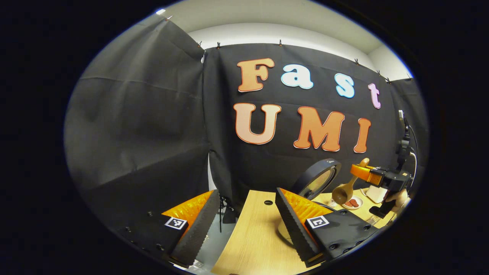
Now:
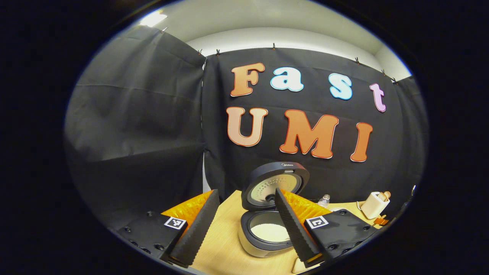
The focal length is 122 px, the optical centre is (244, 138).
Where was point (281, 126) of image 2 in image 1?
[294, 122]
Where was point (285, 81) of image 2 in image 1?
[295, 78]
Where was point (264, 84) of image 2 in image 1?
[274, 80]
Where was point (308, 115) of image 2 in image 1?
[318, 112]
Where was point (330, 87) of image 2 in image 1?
[336, 86]
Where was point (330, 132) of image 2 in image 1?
[337, 127]
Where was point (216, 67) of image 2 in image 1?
[218, 61]
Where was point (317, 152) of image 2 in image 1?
[327, 146]
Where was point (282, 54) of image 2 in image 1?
[289, 51]
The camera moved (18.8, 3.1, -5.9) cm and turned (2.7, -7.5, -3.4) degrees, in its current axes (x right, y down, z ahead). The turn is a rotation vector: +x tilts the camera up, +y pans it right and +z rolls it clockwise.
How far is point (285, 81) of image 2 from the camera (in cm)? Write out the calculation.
Same point in image 1: (295, 78)
Lens distortion: too large to triangulate
Depth ≈ 73.0 cm
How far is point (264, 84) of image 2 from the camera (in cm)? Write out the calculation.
Same point in image 1: (274, 80)
Lens distortion: too large to triangulate
Depth ≈ 78.4 cm
